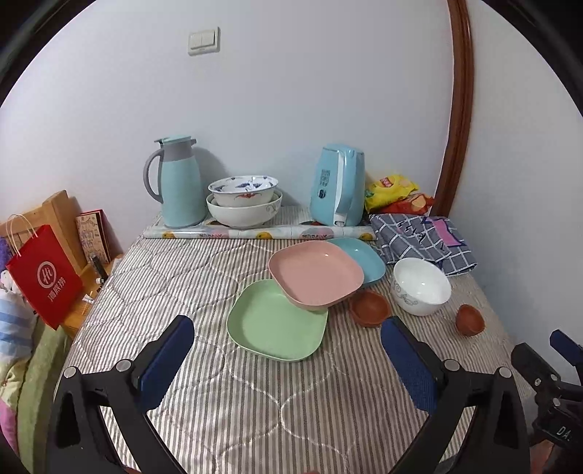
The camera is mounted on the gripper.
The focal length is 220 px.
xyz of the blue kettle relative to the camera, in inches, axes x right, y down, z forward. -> (4.6, -6.2, 19.1)
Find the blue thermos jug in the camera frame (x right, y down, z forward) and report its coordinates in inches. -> (-10.6, -6.9, 19.2)
